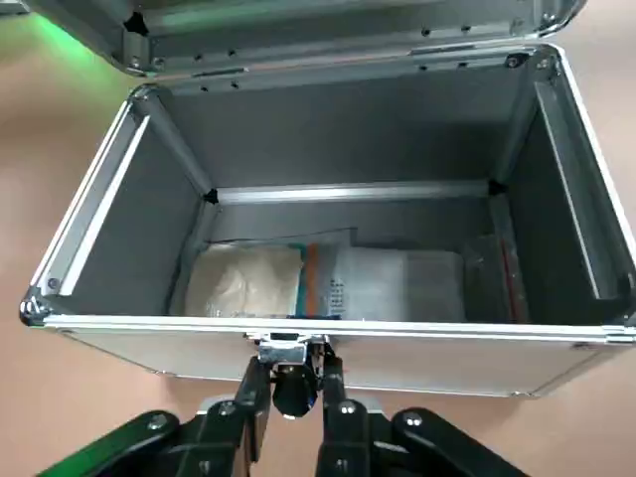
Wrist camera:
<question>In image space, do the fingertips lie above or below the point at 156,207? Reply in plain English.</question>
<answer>The fingertips appear below the point at 156,207 in the photo.</answer>
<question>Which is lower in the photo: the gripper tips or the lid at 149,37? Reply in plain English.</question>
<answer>The gripper tips are lower in the photo.</answer>
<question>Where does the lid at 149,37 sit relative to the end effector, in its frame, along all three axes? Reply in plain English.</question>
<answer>The arm brings its fingertips to the lid at 149,37 by translating the gripper 10 cm left, 17 cm up and 10 cm forward.</answer>
